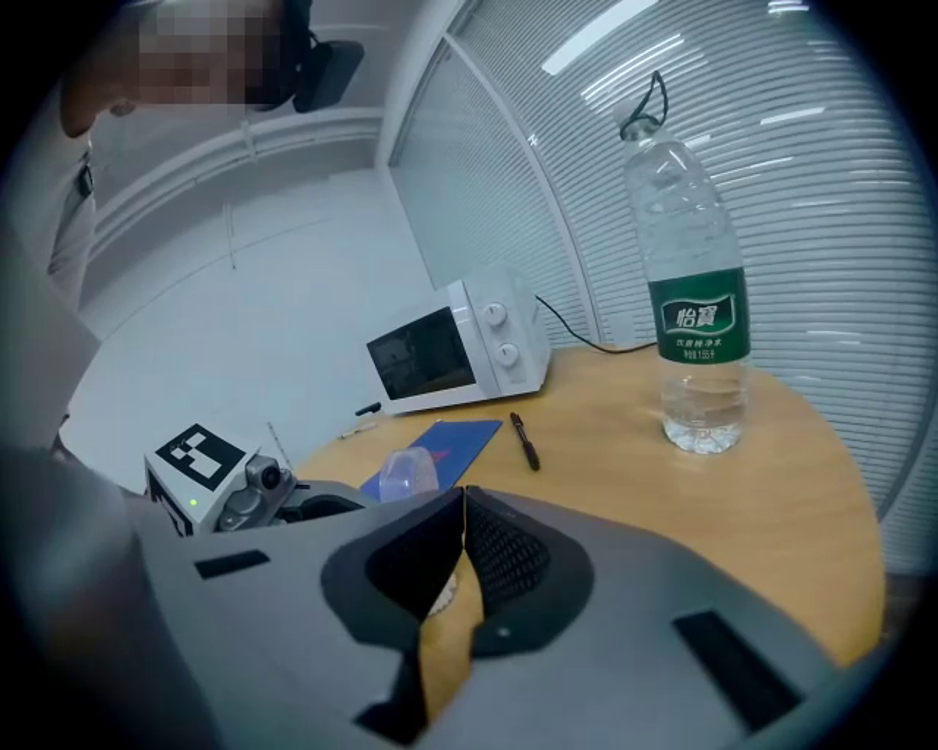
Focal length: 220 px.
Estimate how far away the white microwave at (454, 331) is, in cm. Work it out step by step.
Actual span ~ 24.2 cm
Endpoints: (445, 286), (469, 402)
Span in the image = sqrt((469 - 445)**2 + (402 - 286)**2) = 118 px
Depth = focal length * actual span / span in the image = 220 * 24.2 / 118 = 45.1 cm
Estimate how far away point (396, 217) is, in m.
1.461
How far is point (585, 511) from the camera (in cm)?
15.8
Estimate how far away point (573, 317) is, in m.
0.754
